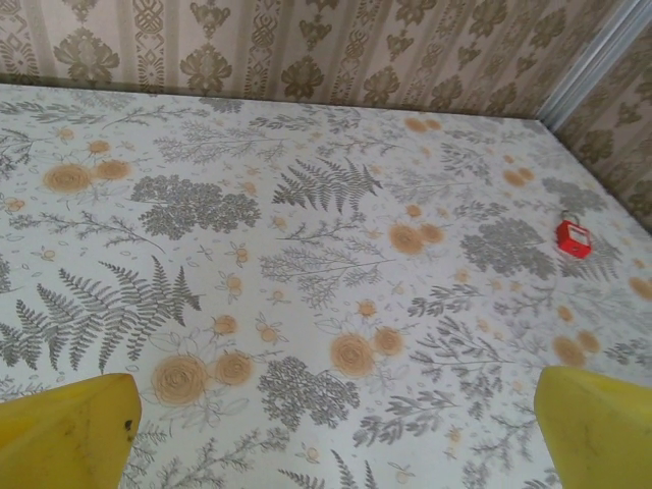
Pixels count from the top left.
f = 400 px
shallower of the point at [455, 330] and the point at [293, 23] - The point at [455, 330].
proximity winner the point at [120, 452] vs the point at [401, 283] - The point at [120, 452].
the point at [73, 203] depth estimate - 37.5 cm.
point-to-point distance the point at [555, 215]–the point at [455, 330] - 32.5 cm.
